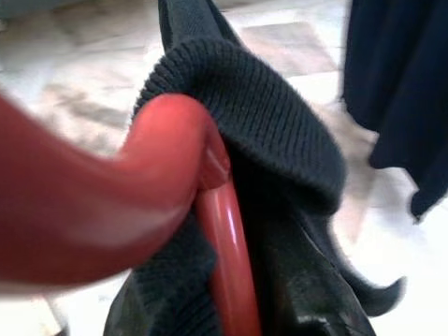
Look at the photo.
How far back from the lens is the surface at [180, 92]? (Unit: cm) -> 6.7 centimetres
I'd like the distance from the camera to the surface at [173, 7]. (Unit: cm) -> 10.0 centimetres
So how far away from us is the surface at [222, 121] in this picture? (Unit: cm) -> 6.9 centimetres
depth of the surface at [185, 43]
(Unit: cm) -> 6.8 centimetres
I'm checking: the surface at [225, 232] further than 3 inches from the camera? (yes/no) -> No
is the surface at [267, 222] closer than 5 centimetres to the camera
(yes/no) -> No
